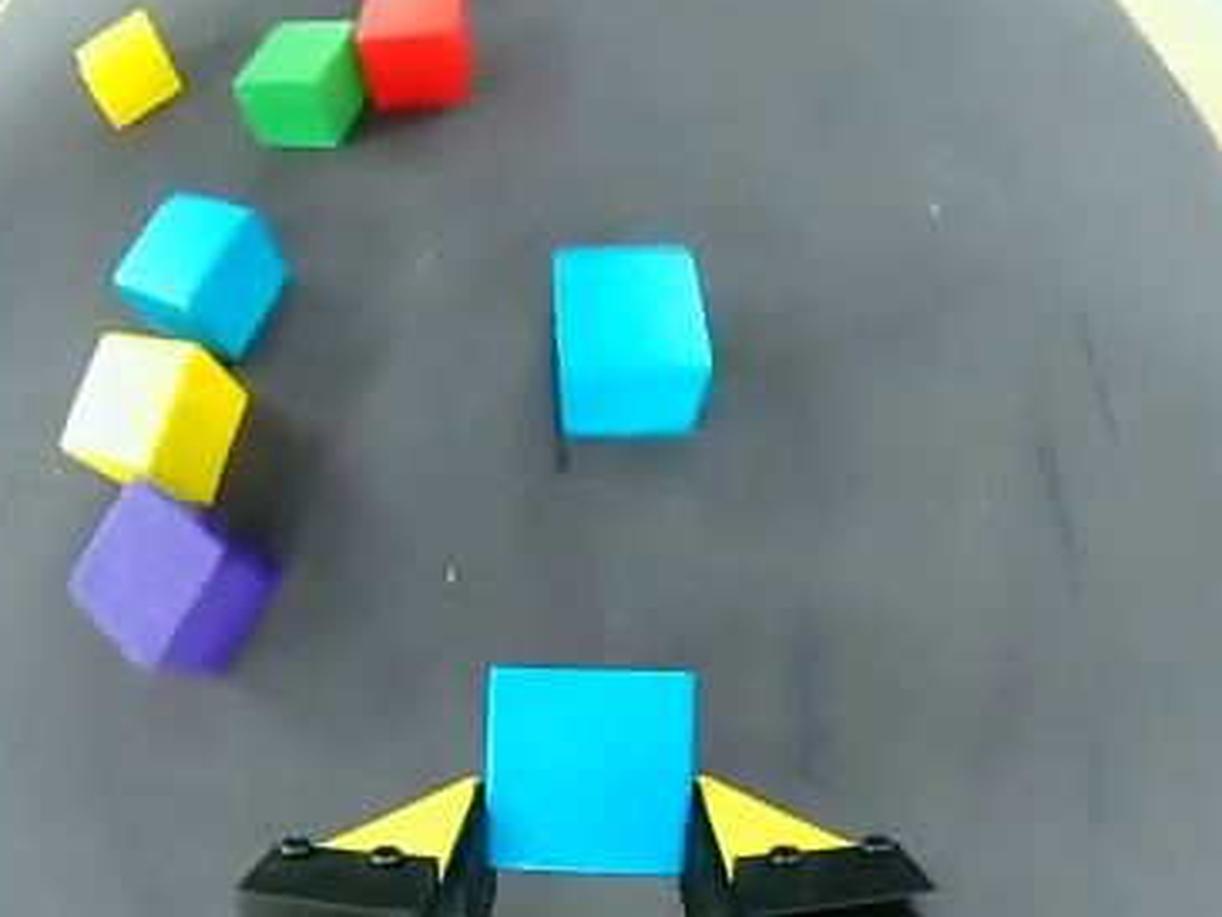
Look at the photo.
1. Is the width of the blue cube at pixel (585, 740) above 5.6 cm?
nope
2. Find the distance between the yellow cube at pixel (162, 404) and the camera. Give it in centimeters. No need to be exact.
13 cm or so.
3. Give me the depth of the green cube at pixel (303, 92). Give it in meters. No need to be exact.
It's 0.16 m away.
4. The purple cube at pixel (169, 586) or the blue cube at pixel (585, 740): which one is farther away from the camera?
The purple cube is deeper.
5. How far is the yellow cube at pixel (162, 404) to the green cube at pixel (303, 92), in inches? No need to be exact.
Roughly 4 in in a straight line.
